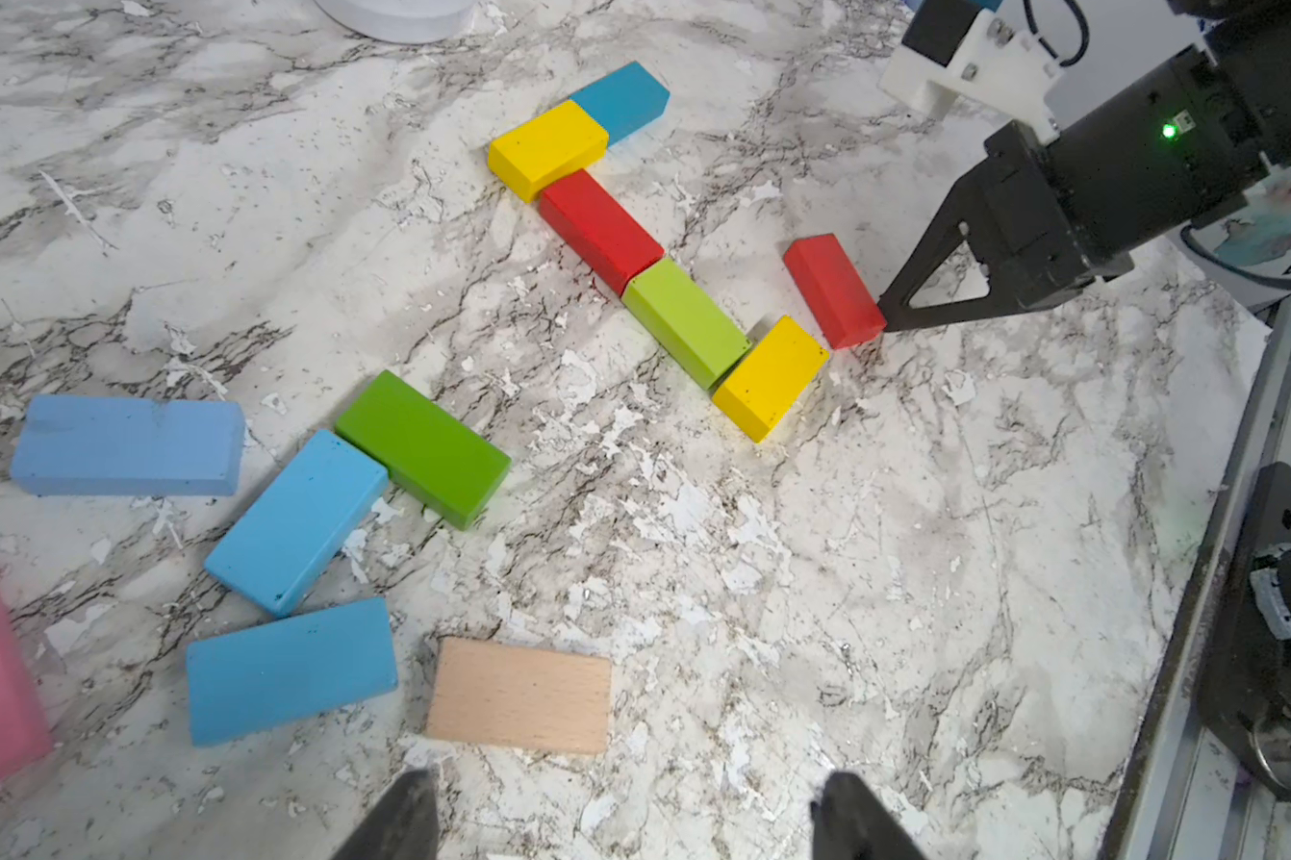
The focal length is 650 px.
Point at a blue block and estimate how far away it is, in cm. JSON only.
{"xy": [90, 444], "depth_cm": 21.1}
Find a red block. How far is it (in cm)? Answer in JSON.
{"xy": [578, 208], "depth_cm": 31.9}
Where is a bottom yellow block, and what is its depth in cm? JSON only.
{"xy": [777, 367], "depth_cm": 31.2}
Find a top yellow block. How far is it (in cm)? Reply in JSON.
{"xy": [559, 143], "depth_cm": 33.4}
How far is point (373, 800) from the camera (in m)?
0.205
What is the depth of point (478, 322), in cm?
29.2
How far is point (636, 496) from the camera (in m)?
0.277
